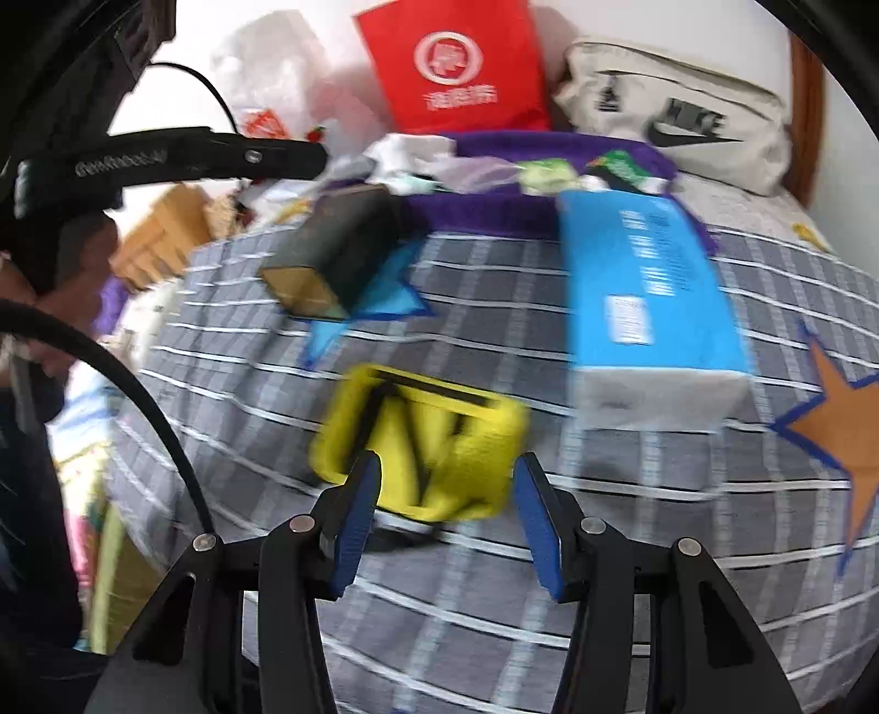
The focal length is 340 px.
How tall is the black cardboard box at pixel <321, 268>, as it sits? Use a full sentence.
In this pose, the height of the black cardboard box at pixel <321, 268> is 6.0 centimeters.

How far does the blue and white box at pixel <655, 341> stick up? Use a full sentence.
The blue and white box at pixel <655, 341> stands 6.1 centimeters high.

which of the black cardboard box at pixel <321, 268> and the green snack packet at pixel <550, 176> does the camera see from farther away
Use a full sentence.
Of the pair the black cardboard box at pixel <321, 268> and the green snack packet at pixel <550, 176>, the one farther out is the green snack packet.

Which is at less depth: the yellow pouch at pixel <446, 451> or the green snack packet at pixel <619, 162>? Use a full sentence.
The nearer to the camera, of the yellow pouch at pixel <446, 451> and the green snack packet at pixel <619, 162>, is the yellow pouch.

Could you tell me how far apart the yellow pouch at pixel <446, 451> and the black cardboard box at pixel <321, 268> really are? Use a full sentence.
The direct distance between the yellow pouch at pixel <446, 451> and the black cardboard box at pixel <321, 268> works out to 15.4 centimeters.

